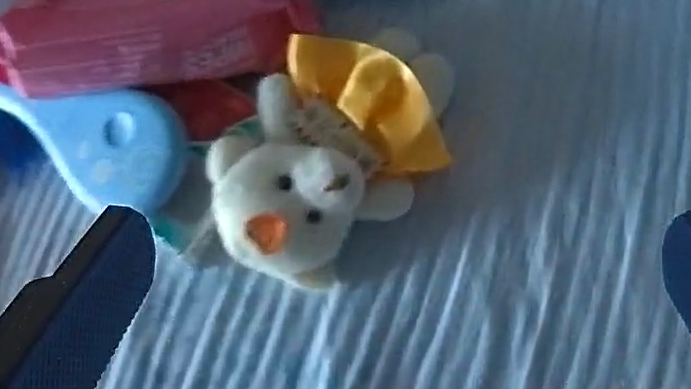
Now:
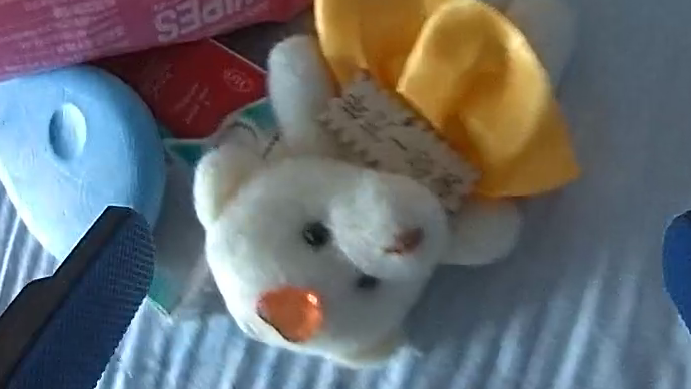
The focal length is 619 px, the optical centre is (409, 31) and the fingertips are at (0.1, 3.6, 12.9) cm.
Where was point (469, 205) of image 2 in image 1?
[379, 178]
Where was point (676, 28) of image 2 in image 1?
[529, 78]
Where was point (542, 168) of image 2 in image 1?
[426, 156]
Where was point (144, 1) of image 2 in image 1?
[178, 49]
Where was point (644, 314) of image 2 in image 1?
[504, 260]
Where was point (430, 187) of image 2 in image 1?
[356, 163]
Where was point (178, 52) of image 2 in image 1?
[197, 86]
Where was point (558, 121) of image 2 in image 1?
[436, 125]
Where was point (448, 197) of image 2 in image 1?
[366, 171]
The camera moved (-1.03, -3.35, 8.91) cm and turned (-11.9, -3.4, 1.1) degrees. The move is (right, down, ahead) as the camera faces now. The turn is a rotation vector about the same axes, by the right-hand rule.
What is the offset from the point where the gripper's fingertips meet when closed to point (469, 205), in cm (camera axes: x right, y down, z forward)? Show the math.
Same point in image 1: (379, 178)
Lens distortion: small
With the camera's turn undone = (379, 178) rotated by (11.9, 3.4, -1.1) degrees = (418, 47)
Shift in y = 47 - 205 = -158 px
Pixels from centre = 47 - 31 = 16 px
Depth = (focal length * move down - pixels from centre * move ahead) / shift = (619 * (-3.35) - 16 * 8.91) / (-158) = (-2073.65 - 142.56) / (-158) = -2216.21 / (-158) = 14.0 cm
Right of the camera = (x - centre x) * depth / focal length = (469 - 409) * 14.0 / 619 = 1.4 cm
Down from the camera = (y - centre y) * depth / focal length = (205 - 31) * 14.0 / 619 = 3.9 cm
Offset = (right, down, depth) - fingertips = (1.4, 3.9, 14.0) - (0.1, 3.6, 12.9) = (1.3, 0.3, 1.1) cm
If I closed now, would that point be between the fingertips? maybe
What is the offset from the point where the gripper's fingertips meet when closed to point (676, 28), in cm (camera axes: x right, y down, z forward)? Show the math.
Same point in image 1: (529, 78)
Lens distortion: too large to triangulate
Estimated depth: about 16.4 cm
Right of the camera: about 7.6 cm
Down from the camera: about -0.1 cm
Offset = (right, down, depth) - fingertips = (7.6, -0.1, 16.4) - (0.1, 3.6, 12.9) = (7.5, -3.7, 3.5) cm
If I closed now, would that point be between the fingertips? no
